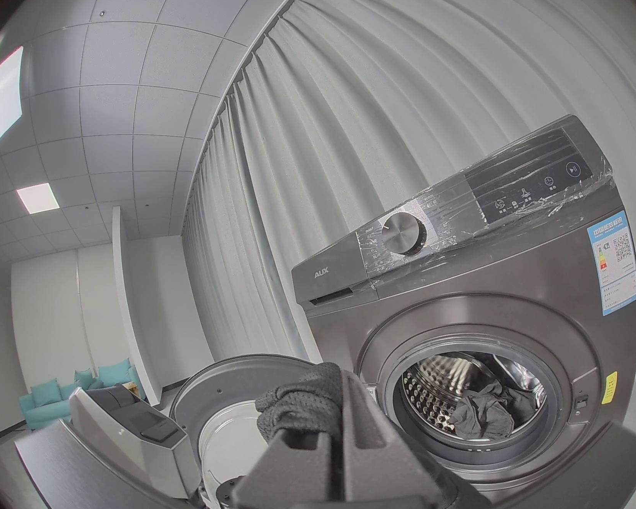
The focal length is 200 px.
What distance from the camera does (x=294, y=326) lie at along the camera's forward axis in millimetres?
1198

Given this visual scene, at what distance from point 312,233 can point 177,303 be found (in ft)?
11.263

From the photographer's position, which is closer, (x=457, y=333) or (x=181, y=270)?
(x=457, y=333)

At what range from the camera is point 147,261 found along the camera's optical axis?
10.069 ft

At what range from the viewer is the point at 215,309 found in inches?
92.99

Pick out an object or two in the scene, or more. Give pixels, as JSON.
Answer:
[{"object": "cloth", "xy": [300, 406]}]

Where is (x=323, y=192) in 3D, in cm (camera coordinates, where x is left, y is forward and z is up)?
(-2.7, 97.7, 31.1)

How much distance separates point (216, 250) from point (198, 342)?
87.21 inches

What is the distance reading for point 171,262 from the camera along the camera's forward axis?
131.89 inches

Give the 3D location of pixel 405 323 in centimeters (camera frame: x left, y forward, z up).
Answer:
(-13.8, 28.8, -10.9)

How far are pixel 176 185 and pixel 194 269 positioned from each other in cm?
133.6

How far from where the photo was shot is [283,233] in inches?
45.59

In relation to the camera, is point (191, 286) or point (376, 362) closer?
point (376, 362)

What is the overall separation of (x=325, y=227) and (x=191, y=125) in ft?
7.029

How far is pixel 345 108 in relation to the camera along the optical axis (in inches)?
32.11

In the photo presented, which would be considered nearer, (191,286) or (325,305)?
(325,305)

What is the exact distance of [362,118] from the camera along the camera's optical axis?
0.742m

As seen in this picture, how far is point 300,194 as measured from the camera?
1.013 m
